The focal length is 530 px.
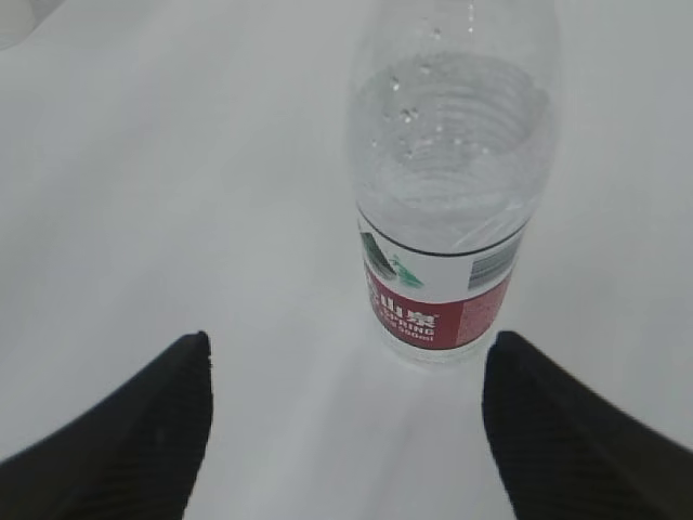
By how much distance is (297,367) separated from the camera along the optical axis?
11.02 inches

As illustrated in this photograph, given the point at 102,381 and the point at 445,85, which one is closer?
the point at 445,85

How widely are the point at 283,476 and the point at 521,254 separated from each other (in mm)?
172

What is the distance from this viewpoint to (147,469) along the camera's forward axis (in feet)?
0.269

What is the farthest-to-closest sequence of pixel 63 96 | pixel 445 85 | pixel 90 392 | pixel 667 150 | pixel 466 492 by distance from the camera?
1. pixel 63 96
2. pixel 667 150
3. pixel 90 392
4. pixel 466 492
5. pixel 445 85

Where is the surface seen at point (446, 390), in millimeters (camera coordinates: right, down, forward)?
(48, 75, 266)

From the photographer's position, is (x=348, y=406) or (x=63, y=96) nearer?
(x=348, y=406)

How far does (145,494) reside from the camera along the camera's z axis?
81 millimetres

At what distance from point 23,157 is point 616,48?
0.423m

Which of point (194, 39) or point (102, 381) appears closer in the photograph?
point (102, 381)

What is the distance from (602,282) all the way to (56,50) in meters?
0.441

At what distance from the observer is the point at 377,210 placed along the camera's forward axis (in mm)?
164

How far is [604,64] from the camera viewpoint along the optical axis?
367 millimetres

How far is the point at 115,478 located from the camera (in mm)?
72

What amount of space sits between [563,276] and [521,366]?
0.213 m

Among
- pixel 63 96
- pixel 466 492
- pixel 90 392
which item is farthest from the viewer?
pixel 63 96

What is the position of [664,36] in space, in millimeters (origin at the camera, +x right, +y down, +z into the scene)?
(220, -143, 374)

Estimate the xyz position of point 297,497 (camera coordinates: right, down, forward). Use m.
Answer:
(-0.024, 0.119, 0.248)

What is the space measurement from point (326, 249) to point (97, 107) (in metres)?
0.218

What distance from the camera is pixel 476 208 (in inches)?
5.90

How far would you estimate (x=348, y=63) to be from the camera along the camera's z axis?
15.55 inches

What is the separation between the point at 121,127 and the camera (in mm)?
385

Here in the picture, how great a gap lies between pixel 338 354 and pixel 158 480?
0.652 feet
